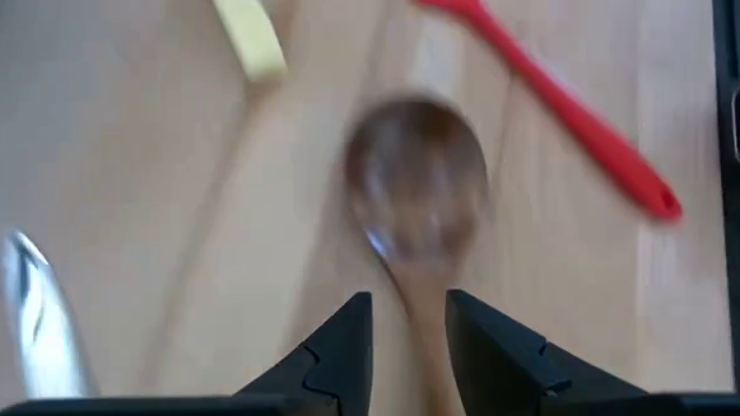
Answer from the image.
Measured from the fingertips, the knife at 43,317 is 13 centimetres away.
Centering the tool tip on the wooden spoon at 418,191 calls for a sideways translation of 1 centimetre right.
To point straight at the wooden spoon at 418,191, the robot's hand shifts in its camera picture up.
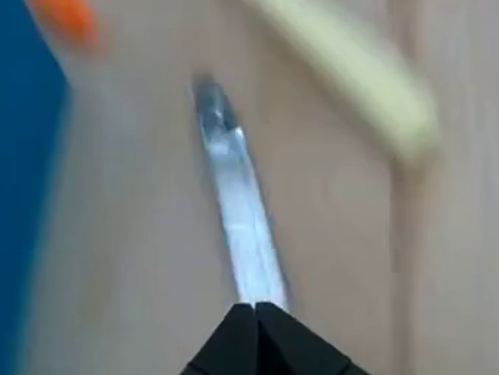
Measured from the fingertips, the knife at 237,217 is 7 centimetres away.
